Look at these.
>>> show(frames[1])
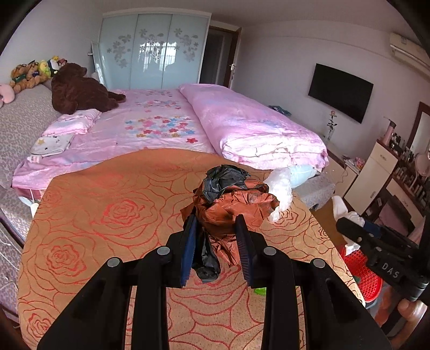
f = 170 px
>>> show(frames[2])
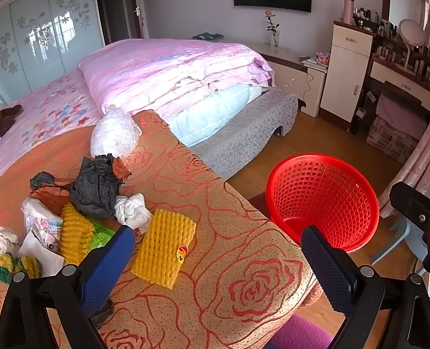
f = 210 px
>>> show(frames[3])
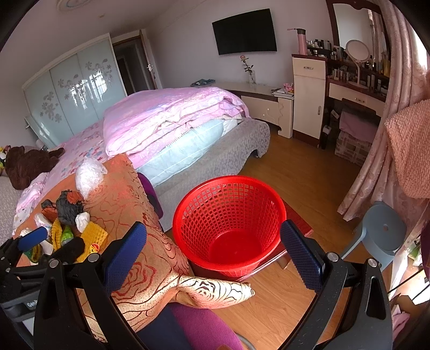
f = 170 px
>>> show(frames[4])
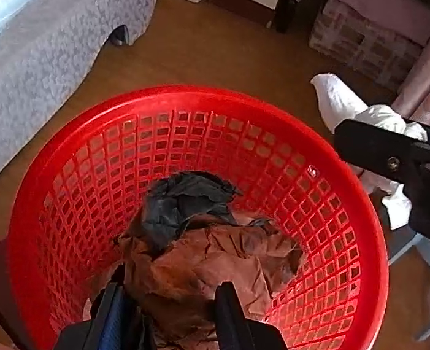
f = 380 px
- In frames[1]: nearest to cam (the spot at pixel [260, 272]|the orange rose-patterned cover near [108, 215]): the spot at pixel [260, 272]
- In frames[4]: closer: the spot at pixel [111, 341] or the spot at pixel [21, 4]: the spot at pixel [111, 341]
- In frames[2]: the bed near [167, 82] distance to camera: 0.698 meters
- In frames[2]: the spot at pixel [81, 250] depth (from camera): 0.168 meters
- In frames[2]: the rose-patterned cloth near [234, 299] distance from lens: 0.167 meters
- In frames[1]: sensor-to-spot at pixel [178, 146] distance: 0.747 meters
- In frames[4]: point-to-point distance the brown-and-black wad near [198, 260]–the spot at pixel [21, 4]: 0.802 meters
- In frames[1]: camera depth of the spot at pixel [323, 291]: 0.044 meters
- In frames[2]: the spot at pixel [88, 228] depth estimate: 0.175 meters
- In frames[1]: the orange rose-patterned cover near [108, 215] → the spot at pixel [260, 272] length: 0.264 meters
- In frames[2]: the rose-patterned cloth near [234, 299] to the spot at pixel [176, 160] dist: 0.205 meters
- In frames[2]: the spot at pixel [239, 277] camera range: 0.184 meters
